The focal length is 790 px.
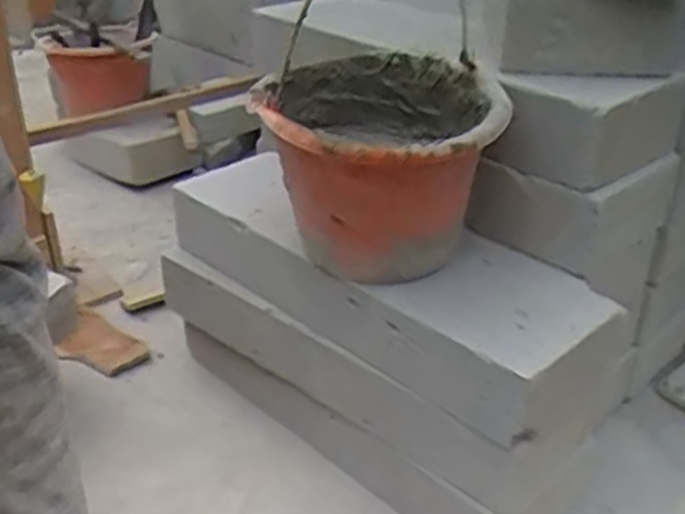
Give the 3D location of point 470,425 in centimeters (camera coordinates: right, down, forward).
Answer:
(14.1, 18.6, 87.1)

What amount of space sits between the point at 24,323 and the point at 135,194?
4.956 feet

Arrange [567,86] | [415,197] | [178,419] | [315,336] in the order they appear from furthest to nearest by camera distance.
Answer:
[178,419]
[315,336]
[567,86]
[415,197]

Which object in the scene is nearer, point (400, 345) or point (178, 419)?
point (400, 345)

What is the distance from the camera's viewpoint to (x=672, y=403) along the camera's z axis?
4.044 ft

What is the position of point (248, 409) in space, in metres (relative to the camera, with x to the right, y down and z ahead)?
(-0.142, 0.230, 1.186)

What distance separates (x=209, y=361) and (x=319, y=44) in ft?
1.706

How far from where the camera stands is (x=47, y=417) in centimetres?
36.3

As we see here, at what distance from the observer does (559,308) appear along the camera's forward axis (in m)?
0.897

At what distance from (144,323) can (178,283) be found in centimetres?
23.4

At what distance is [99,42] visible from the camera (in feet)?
6.110

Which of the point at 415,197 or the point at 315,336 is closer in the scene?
the point at 415,197

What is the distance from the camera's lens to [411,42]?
107.1 centimetres

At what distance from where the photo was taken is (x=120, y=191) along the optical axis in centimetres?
181.2

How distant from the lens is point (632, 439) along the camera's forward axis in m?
1.174

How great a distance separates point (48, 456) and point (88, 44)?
176.5cm

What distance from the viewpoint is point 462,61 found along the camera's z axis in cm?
91.8

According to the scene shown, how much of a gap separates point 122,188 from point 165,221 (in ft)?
0.612

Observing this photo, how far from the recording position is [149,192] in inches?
70.84

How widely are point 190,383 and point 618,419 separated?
26.53 inches

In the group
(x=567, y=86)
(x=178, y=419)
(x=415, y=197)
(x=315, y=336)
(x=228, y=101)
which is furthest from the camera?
(x=228, y=101)

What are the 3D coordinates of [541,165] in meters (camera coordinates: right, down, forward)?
(0.247, -0.113, 0.980)

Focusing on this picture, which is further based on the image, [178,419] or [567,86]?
[178,419]
